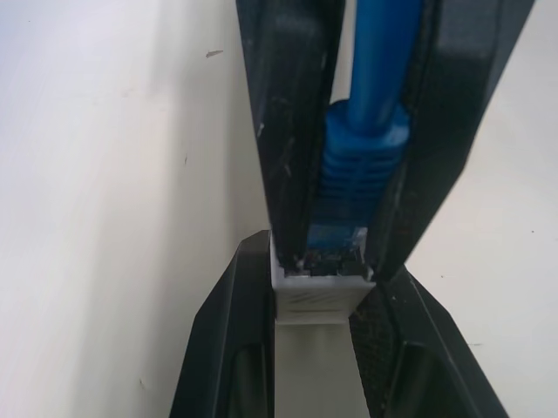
Is point (104, 315) set back farther from the camera than the white coupler near (318, 296)? (Y/N)
Answer:
Y.
Is point (142, 99) set back farther from the camera than point (64, 222)? (Y/N)
Answer:
Y.
Distance of point (112, 208) from camera < 5.5 inches? (Y/N)
Answer:
Y.
Let me know the depth of point (200, 201). In inches, please. Just the number.
Answer:
4.3
Estimate the distance between the camera and point (192, 248). In inches, please. Just the number.
Answer:
4.1
Any idea how far the white coupler near (318, 296) is from point (64, 222) (inches)? Just the number.
Answer:
3.4
